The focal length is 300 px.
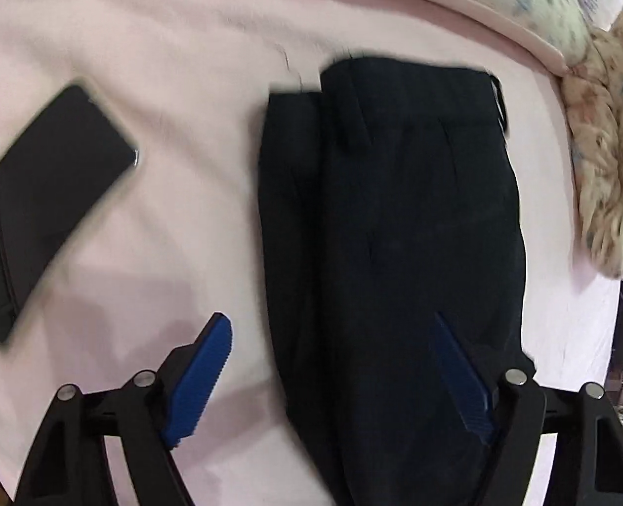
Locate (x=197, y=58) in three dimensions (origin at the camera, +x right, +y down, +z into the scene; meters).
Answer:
(-0.065, -0.106, 0.134)

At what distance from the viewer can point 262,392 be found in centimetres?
16.1

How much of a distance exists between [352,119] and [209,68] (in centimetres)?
8.5

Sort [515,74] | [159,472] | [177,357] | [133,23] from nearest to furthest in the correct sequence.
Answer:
[159,472] < [177,357] < [133,23] < [515,74]

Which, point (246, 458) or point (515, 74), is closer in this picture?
point (246, 458)

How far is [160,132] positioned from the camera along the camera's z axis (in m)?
0.131

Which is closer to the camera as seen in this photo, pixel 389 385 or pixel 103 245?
pixel 103 245

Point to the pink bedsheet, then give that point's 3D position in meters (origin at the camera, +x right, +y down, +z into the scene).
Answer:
[175, 63], at (-0.076, -0.100, 0.128)

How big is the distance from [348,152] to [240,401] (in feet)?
0.495

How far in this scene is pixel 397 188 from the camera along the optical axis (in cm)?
16.6

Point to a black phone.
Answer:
(37, 208)

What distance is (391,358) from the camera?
0.172 m

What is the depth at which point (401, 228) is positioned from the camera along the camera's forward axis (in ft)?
0.557

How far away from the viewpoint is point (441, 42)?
213 millimetres

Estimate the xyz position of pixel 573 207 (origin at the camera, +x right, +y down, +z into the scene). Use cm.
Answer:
(43.3, -7.0, 35.8)

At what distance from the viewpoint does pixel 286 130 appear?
0.489 feet

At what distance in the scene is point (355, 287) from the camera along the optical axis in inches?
6.37

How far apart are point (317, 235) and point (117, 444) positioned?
17.3 cm

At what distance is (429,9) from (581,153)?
1.228 feet
